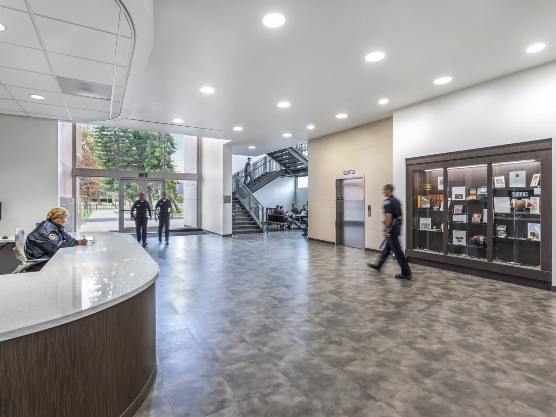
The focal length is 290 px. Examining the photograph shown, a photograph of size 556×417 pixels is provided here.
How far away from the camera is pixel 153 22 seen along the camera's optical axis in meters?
3.62

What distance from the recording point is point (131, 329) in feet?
6.55

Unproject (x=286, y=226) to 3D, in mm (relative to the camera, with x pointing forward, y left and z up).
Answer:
(15828, -440, -949)

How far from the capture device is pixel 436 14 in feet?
11.8

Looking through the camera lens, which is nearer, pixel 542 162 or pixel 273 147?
pixel 542 162

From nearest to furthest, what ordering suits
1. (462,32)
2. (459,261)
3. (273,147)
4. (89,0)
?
(89,0), (462,32), (459,261), (273,147)

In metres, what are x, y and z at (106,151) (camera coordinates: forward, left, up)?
(12.34, 7.21, 2.42)

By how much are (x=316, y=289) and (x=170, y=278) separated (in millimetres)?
2733

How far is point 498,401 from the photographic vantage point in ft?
7.09

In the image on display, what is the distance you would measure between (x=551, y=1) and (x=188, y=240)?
10.5 meters

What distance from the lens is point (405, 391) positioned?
7.45 feet

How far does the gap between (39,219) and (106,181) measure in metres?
5.29

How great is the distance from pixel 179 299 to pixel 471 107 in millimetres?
6341

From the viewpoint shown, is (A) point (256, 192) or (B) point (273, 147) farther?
(A) point (256, 192)

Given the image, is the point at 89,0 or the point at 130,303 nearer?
the point at 130,303

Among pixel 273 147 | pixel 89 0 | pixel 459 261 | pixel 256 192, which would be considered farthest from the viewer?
pixel 256 192

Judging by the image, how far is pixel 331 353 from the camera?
285cm

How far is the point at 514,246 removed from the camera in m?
5.37

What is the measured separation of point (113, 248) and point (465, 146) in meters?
6.39

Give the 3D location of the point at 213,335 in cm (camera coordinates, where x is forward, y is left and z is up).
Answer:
(322, 72, -140)

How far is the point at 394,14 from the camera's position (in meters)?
3.59

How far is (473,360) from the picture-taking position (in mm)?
2715

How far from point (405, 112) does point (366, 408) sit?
6548 mm
